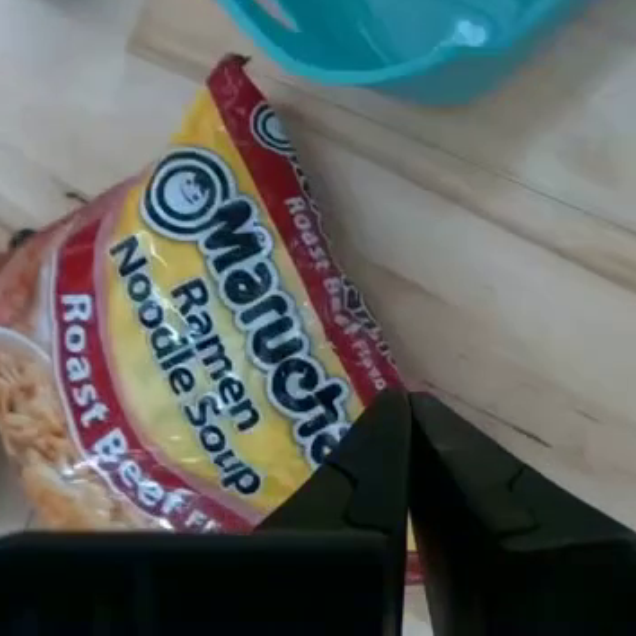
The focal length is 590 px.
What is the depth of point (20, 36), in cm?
20.5
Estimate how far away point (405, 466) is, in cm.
7.4
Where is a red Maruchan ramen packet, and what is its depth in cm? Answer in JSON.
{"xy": [184, 354], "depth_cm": 13.5}
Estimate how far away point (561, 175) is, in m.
0.143
